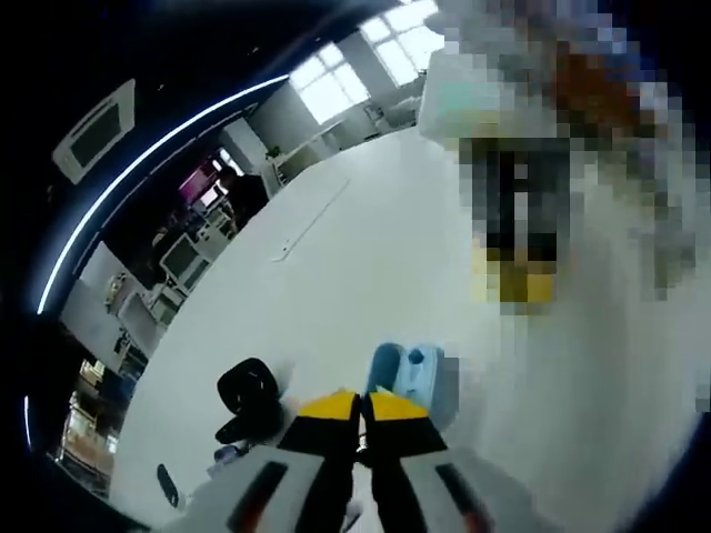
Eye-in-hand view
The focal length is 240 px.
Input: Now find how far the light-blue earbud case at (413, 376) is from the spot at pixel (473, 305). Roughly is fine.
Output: 11 cm
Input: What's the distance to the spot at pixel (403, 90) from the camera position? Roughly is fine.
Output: 313 cm
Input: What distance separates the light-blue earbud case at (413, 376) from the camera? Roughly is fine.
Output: 13 cm
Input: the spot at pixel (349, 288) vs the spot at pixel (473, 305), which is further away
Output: The spot at pixel (349, 288)
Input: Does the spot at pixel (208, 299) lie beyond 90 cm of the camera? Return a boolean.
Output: False
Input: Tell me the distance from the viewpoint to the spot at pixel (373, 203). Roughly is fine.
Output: 43 cm
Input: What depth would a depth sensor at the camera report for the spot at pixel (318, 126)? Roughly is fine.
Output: 444 cm
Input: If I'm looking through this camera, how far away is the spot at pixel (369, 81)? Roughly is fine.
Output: 323 cm
